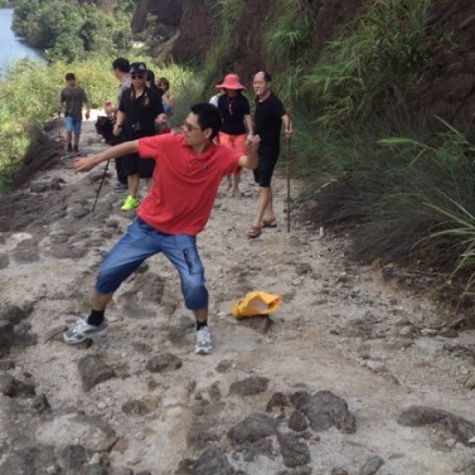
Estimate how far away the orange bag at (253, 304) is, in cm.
439.8
